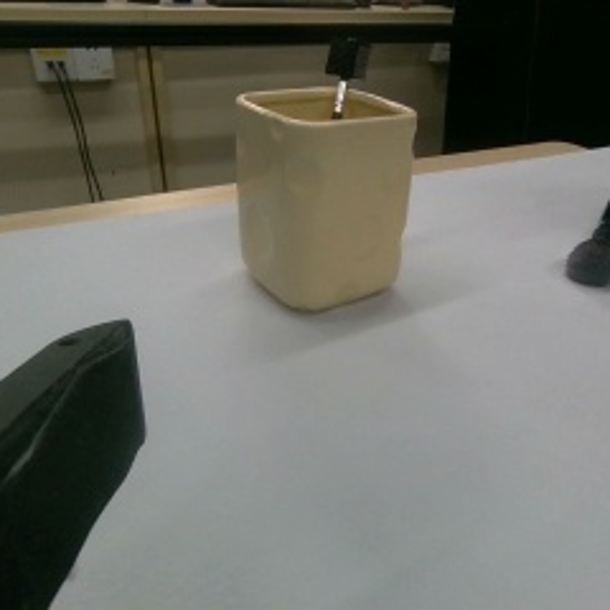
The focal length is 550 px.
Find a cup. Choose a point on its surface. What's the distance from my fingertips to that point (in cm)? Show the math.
Where the fingertips would meet: pixel (388, 341), depth ≈ 11.4 cm
Cup: pixel (321, 194), depth ≈ 27.6 cm
Ahead = object depth − fingertip depth = 27.6 − 11.4 = 16.2 cm
Right of the fingertips ≈ -2.0 cm
Down from the fingertips ≈ -6.3 cm
Distance = √(ahead² + right² + down²) = √(16.2² + (-2.0)² + (-6.3)²) = 17.5 cm
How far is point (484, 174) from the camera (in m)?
0.558
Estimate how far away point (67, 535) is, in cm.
7.0
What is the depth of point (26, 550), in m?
0.062
